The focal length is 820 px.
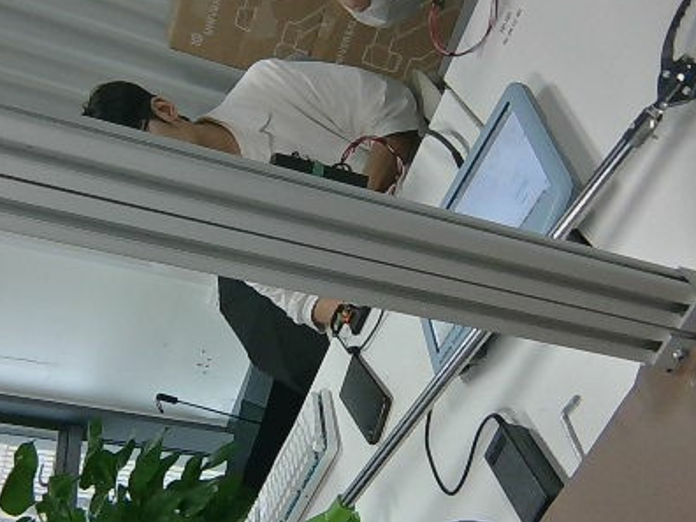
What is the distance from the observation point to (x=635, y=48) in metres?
0.797

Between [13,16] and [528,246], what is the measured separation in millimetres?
3077

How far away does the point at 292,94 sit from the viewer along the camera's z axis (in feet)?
5.016

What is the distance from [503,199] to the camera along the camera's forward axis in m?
0.899

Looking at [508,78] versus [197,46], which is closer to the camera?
[508,78]

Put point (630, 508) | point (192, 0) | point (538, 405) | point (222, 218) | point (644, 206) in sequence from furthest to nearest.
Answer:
point (192, 0), point (538, 405), point (644, 206), point (630, 508), point (222, 218)

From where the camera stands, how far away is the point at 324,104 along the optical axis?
151.8 centimetres

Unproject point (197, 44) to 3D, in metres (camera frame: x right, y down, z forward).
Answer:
(-0.508, -0.731, 2.751)

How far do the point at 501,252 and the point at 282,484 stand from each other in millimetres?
992

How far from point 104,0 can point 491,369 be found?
2695mm

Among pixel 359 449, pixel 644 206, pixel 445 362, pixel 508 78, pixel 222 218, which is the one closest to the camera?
pixel 222 218

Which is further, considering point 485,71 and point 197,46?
point 197,46

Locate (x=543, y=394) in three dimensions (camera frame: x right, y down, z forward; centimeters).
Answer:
(19.2, 13.1, 81.1)

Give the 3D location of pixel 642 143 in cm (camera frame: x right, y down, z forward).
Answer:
(25.6, -10.3, 72.8)

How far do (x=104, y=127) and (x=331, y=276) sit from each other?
14.6 centimetres

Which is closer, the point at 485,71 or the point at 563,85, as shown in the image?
the point at 563,85

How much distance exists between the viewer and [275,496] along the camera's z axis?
139.5cm

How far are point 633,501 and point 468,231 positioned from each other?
246 mm

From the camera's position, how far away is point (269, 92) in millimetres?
1535

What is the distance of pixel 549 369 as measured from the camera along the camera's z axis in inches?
32.05

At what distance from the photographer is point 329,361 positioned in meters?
1.384

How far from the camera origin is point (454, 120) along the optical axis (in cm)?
112.1

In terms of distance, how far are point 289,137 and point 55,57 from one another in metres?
2.039
